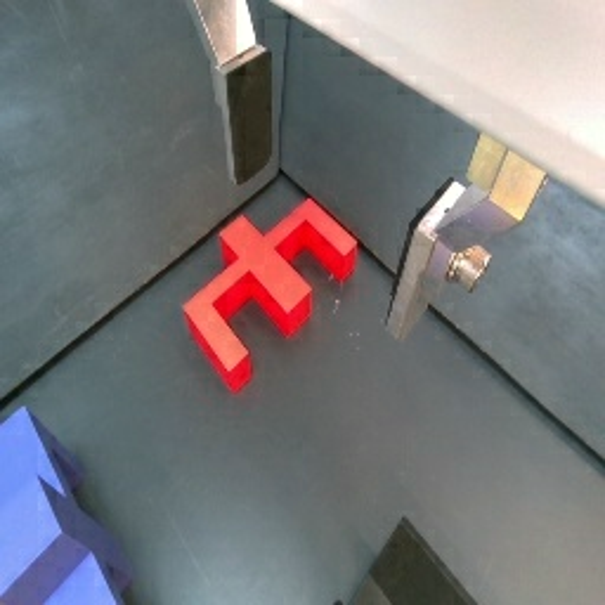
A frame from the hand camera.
From the camera's point of view, which is nearer: point (547, 249) or point (161, 308)?
point (547, 249)

Point (577, 454) — depth in centimeters?
29.2 centimetres

Can you estimate how far point (577, 454) is from point (161, 308) in centimeters?
37.0 centimetres

How far away from the viewer does point (83, 391) sit in centimeters?
31.6 centimetres

